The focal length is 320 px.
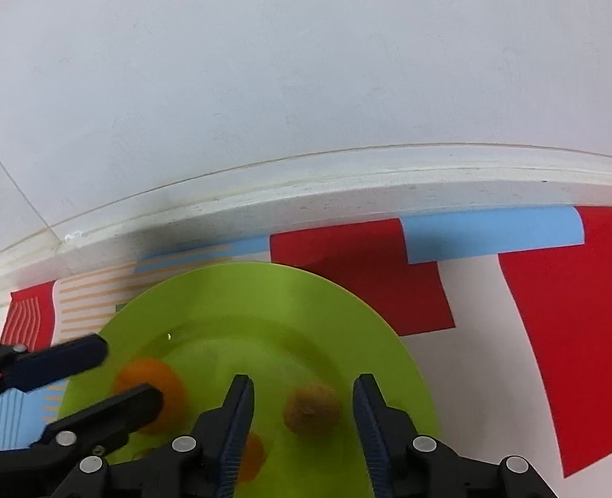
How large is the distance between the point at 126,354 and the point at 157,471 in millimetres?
134

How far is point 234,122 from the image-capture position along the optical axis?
172 millimetres

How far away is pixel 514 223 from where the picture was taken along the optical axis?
195mm

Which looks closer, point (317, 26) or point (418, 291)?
point (317, 26)

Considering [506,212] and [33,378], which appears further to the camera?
[506,212]

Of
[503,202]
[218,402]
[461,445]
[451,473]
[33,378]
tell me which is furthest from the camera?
[503,202]

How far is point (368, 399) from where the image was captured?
0.312ft

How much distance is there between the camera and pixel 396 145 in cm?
18.7

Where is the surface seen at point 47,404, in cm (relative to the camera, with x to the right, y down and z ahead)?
(-20.0, 10.9, 16.5)

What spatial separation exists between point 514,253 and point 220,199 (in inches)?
7.94

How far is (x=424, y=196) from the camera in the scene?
19.6 cm

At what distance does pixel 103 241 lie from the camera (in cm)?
20.9

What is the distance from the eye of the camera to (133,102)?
15.2 centimetres

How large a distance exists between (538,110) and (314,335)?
205 mm

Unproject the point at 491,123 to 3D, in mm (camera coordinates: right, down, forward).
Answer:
(117, -85, 172)

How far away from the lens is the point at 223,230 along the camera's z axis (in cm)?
21.0

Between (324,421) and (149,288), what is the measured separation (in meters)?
0.151

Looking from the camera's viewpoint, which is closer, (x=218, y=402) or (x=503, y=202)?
(x=218, y=402)

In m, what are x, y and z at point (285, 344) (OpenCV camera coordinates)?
(-0.011, 0.051, 0.167)

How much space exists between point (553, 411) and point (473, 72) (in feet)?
0.636

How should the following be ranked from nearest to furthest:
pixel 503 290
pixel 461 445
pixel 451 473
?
pixel 451 473 → pixel 461 445 → pixel 503 290

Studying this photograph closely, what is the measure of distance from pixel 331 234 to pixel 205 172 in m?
0.090

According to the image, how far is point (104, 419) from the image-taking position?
86mm
